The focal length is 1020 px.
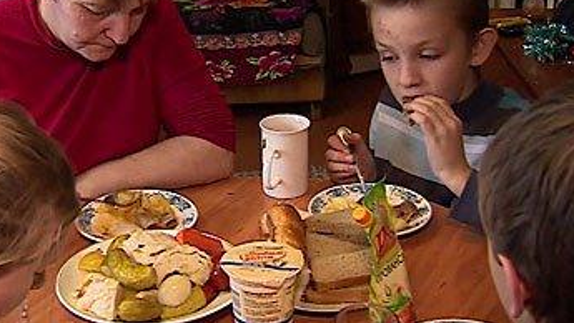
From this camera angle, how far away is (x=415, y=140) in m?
1.97

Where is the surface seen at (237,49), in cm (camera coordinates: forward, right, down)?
(406, -20, -45)

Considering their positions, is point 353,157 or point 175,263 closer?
point 175,263

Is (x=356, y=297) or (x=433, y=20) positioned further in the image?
(x=433, y=20)

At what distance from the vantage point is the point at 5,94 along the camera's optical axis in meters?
1.85

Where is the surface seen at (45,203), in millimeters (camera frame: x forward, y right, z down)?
(1072, -257, 45)

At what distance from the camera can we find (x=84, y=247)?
5.24 ft

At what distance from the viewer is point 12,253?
3.47 feet

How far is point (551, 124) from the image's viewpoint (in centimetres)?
95

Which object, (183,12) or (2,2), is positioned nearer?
(2,2)

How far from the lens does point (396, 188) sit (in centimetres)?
173

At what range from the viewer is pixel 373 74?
4.82 meters

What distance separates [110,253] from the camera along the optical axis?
1423mm

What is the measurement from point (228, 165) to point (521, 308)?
0.94 meters

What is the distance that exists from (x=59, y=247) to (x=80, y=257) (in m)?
0.38

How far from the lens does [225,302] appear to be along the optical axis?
1398 mm

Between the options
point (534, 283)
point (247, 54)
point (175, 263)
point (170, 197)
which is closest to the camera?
point (534, 283)

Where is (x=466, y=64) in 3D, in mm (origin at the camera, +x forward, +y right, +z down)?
(1869, 324, -176)

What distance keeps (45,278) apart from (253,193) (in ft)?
1.39

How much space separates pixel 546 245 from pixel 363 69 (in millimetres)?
3889

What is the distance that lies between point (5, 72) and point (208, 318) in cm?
71

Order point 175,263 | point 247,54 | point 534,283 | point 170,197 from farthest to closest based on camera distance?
point 247,54 > point 170,197 > point 175,263 > point 534,283

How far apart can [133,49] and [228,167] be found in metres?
0.29
